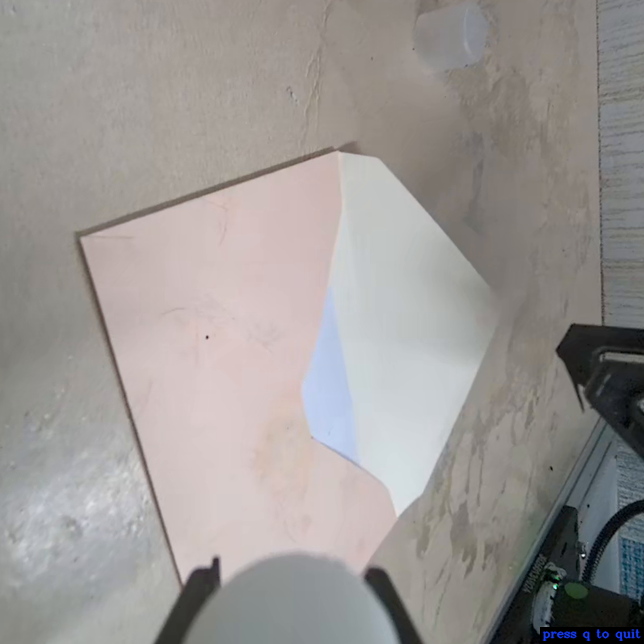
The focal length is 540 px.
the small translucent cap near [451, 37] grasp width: 0.04 metres
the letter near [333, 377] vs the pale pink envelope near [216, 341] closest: The pale pink envelope
